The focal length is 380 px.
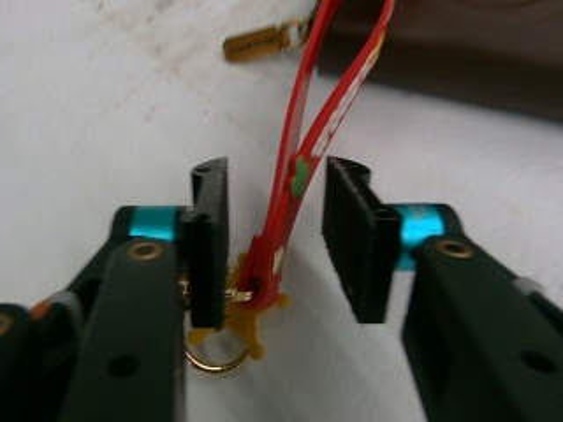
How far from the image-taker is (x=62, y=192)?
0.13 m

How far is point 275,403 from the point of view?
0.339 feet

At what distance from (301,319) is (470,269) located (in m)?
0.05

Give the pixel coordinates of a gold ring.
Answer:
(213,361)

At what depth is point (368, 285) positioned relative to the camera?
83mm

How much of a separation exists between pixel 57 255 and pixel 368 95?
0.12 m

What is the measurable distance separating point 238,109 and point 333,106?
0.05 meters

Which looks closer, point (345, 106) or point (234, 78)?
point (345, 106)

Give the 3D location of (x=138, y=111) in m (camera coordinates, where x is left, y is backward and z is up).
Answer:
(0.055, -0.141, 0.038)

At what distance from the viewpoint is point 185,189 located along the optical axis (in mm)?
128

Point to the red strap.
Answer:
(314, 132)

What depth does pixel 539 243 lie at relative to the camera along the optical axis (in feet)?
0.38

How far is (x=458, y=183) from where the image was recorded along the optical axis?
0.12 metres

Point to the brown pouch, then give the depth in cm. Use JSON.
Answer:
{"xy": [491, 53], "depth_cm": 11.6}

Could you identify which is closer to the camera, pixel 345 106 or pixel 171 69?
pixel 345 106

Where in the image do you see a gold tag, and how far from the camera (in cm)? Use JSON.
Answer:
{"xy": [261, 39], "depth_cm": 14.1}

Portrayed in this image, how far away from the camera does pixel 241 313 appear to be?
0.358ft

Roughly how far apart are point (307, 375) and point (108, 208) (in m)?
0.08

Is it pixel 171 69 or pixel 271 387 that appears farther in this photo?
pixel 171 69

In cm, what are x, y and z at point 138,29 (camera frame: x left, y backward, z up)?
(6.1, -15.7, 7.8)

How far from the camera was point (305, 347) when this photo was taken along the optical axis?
4.27 inches
